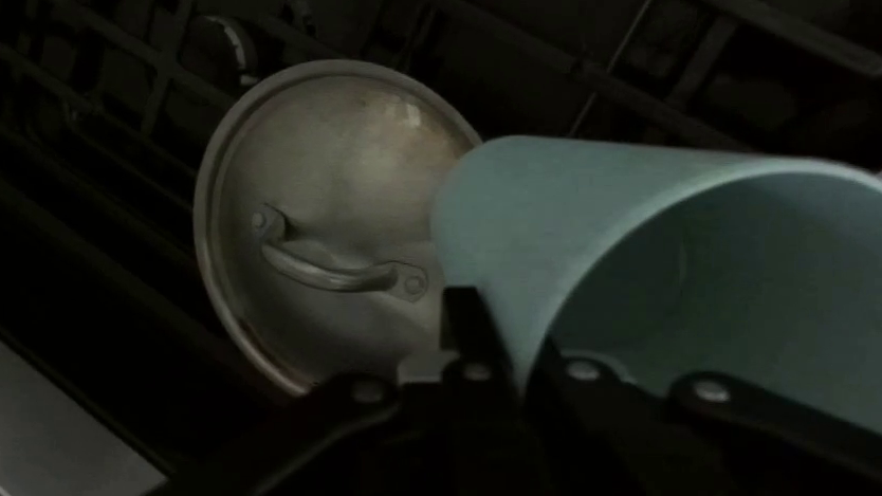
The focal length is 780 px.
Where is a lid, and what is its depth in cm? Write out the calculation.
Position in the image: (320, 207)
Edges: (287, 391), (360, 61)
Apparent span = sqrt((360 - 287)**2 + (391 - 61)**2) = 338 px
Actual span ~ 19.4 cm
Depth = focal length * actual span / apparent span = 780 * 19.4 / 338 = 44.8 cm
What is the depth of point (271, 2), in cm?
45.4
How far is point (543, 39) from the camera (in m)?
0.362
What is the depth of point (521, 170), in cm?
18.6
